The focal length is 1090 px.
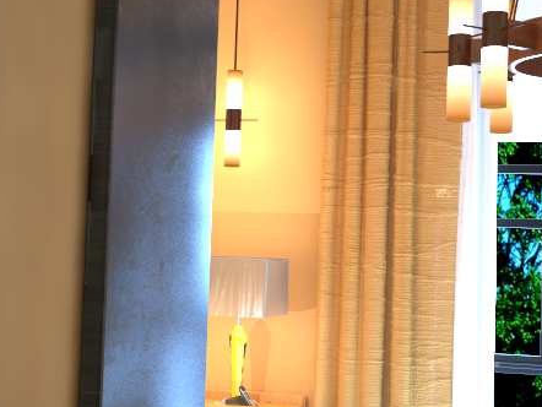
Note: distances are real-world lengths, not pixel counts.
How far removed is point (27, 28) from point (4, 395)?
1.75 feet

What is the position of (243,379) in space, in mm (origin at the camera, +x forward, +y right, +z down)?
(6102, -156, 988)

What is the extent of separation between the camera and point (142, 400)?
197 cm

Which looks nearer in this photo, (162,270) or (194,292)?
(162,270)

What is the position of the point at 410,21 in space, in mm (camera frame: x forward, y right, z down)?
(5796, 737, -967)

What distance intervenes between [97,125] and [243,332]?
3.91m

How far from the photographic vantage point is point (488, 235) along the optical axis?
5733 millimetres

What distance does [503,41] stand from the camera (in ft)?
11.9

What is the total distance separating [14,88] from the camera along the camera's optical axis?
5.10 ft

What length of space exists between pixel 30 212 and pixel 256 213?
14.9 feet

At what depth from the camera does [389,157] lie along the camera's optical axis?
5801 mm

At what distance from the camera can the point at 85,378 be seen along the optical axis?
5.88 feet

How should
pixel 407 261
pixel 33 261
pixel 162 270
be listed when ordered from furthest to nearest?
pixel 407 261 → pixel 162 270 → pixel 33 261

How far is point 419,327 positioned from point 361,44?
154 cm

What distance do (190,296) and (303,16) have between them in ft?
13.5

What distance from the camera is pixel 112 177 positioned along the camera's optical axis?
71.4 inches

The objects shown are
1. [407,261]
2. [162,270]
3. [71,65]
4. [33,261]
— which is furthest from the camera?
[407,261]

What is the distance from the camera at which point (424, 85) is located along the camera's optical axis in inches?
228

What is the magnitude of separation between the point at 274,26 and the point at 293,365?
1.92 metres

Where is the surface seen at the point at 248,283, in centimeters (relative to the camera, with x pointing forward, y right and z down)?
(541, -11, 40)

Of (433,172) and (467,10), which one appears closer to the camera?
(467,10)

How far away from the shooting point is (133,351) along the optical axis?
192 centimetres

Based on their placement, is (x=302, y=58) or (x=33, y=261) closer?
(x=33, y=261)
